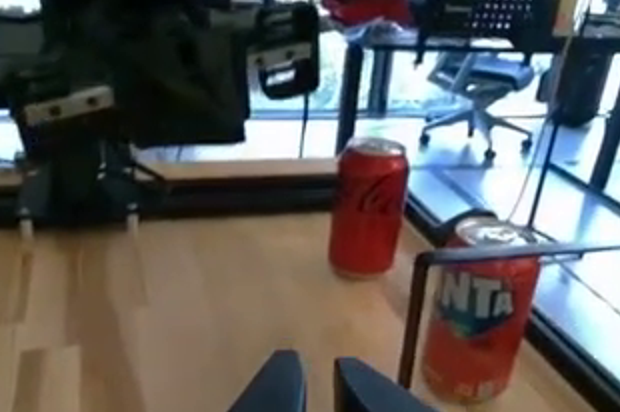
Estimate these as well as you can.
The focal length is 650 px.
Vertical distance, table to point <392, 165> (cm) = 12
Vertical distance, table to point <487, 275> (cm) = 11
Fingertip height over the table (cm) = 24
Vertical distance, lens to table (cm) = 31
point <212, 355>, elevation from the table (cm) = 0
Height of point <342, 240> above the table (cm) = 4
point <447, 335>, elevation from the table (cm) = 5
